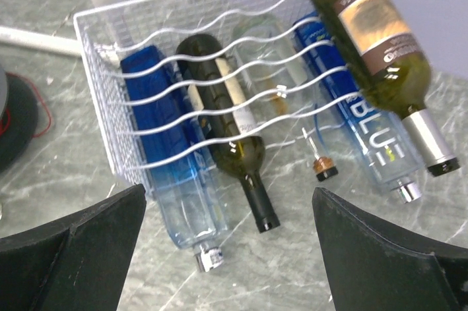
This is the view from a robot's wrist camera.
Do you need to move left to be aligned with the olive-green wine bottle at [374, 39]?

no

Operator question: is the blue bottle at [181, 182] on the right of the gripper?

no

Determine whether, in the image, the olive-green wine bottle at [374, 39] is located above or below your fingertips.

above

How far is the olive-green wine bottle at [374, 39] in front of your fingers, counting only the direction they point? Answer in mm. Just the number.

209

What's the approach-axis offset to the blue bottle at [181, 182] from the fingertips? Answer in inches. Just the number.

4.5

